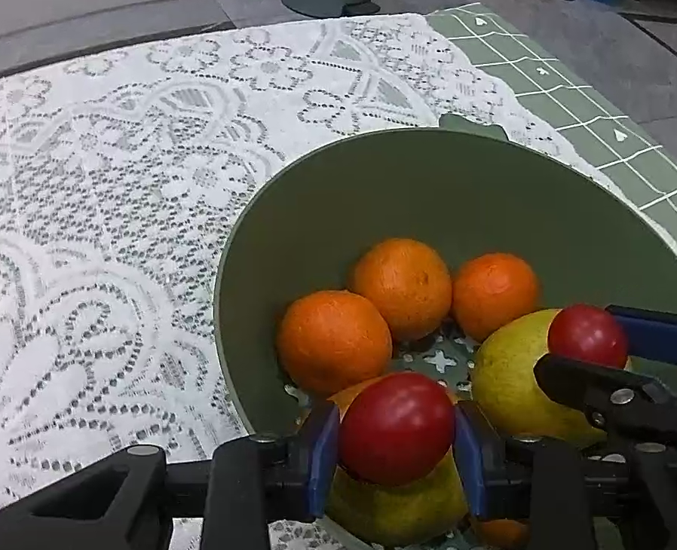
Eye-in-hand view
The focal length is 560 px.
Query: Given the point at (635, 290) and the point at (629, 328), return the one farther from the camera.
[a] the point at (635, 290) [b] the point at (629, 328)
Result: a
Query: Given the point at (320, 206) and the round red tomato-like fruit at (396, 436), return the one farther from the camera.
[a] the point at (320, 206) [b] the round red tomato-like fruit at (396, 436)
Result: a
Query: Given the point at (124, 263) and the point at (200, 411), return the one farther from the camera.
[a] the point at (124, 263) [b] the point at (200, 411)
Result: a
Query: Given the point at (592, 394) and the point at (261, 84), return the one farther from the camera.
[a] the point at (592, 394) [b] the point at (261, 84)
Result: b
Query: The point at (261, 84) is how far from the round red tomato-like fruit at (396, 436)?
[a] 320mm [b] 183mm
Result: a
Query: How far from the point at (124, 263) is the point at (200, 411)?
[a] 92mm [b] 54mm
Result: a
